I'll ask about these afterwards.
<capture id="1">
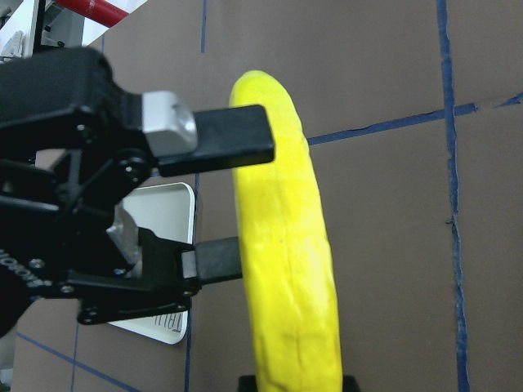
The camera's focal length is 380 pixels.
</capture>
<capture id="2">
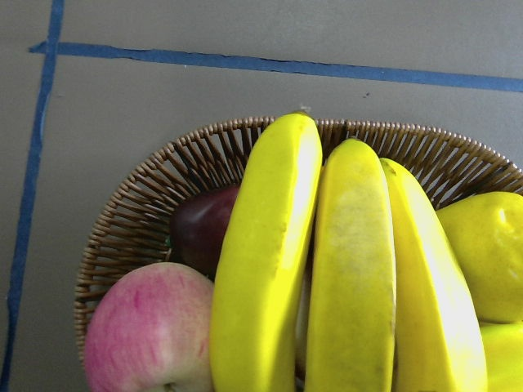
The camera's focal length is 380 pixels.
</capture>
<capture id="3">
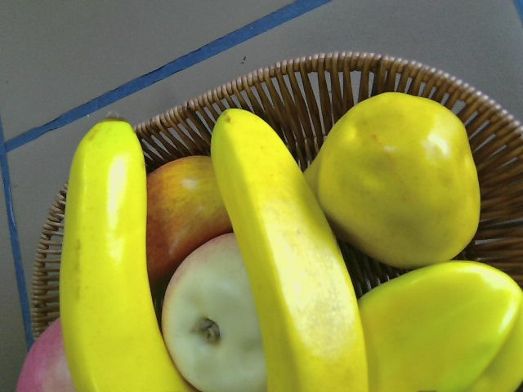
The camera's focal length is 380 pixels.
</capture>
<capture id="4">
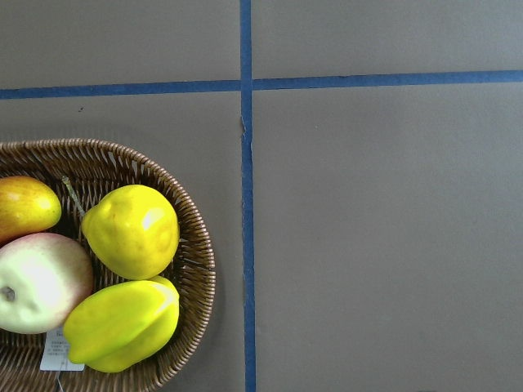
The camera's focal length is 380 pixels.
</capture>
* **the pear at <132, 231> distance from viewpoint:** 276 millimetres
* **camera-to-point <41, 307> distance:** 291 millimetres
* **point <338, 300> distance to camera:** 351 millimetres
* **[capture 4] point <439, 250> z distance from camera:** 342 millimetres
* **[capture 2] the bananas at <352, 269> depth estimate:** 173 millimetres
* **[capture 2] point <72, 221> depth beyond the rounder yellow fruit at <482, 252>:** 77 millimetres
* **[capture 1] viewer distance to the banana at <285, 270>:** 154 millimetres
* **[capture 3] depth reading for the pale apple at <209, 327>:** 169 millimetres
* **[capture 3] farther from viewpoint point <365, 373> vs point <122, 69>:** Point <122, 69>
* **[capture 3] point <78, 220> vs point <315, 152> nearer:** Point <78, 220>
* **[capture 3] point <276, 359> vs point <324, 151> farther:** Point <324, 151>
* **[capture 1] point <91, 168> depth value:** 137 millimetres
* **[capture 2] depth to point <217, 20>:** 290 millimetres
